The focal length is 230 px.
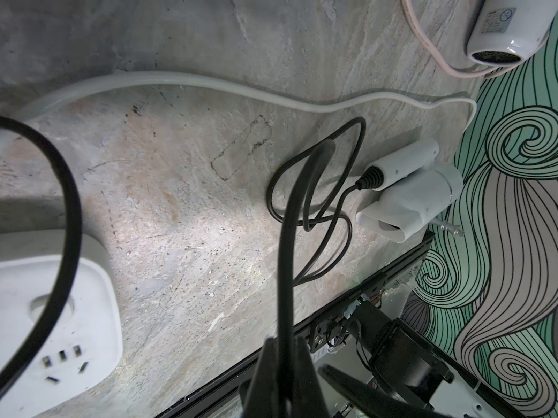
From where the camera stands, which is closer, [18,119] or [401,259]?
[18,119]

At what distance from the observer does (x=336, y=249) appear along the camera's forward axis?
0.32 m

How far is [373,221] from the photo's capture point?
0.30 metres

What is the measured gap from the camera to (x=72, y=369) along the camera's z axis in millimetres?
136

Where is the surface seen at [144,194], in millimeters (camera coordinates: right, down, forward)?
(-86, -9, 153)

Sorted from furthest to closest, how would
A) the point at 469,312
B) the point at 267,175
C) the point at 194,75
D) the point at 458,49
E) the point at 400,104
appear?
the point at 469,312 → the point at 458,49 → the point at 400,104 → the point at 267,175 → the point at 194,75

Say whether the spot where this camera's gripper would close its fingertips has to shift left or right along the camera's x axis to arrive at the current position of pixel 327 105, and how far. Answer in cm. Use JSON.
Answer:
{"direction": "right", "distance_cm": 4.1}

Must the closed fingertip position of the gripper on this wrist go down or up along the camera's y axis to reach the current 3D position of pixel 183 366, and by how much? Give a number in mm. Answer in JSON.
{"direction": "down", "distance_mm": 94}

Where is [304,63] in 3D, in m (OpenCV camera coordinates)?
(0.020, -0.106, 0.185)

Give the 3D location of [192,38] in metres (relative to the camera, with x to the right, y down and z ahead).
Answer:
(-0.049, -0.091, 0.137)

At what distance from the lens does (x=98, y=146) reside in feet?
0.43

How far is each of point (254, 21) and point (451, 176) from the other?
0.31 m

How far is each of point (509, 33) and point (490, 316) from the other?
526 millimetres

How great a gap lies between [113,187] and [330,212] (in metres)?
0.21

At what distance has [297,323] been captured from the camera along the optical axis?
0.33 m

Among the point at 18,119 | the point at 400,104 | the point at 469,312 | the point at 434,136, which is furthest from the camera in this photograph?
the point at 469,312

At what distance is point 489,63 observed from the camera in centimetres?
32.1

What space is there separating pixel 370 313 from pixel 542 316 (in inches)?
14.74

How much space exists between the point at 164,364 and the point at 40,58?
0.740 feet

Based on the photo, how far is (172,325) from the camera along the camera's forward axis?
8.06 inches

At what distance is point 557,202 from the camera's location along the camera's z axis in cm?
39.7

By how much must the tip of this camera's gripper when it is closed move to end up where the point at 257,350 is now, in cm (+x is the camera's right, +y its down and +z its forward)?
(-3.0, 11.9, 20.5)

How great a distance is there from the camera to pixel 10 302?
109 millimetres

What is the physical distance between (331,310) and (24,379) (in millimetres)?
335

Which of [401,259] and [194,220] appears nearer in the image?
[194,220]

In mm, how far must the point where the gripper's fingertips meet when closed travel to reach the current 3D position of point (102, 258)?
113

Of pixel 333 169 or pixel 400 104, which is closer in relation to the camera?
pixel 333 169
